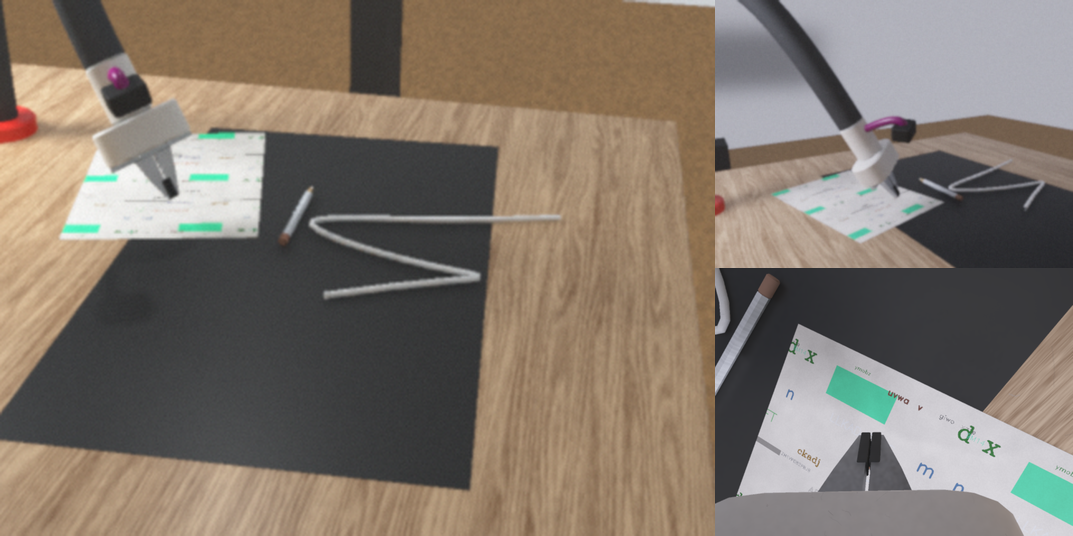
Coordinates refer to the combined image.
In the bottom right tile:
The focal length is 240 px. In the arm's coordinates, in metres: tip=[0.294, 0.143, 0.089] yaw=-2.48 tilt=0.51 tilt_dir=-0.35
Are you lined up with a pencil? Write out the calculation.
Pencil: at (745, 328)
Spot straight below the gripper: (888, 428)
Offset right in the picture ≈ -0.103 m
Offset up in the picture ≈ 0.070 m
Picture right, in the arm's axes = (cos(yaw), sin(yaw)) = (cos(-2.48), sin(-2.48)) = (-0.789, -0.614)
Picture up, in the arm's axes = (-sin(yaw), cos(yaw)) = (0.614, -0.789)
Move = offset right * picture right + offset up * picture up = -0.103 * (-0.789, -0.614) + 0.070 * (0.614, -0.789) = (0.124, 0.008) m
New position = tip + move = (0.294, 0.143) + (0.124, 0.008) = (0.418, 0.151) m
Length of the move = sqrt(0.124^2 + 0.008^2) = 0.124 m
Lined up (within 0.02 m)? 0.124 >= 0.02, so no
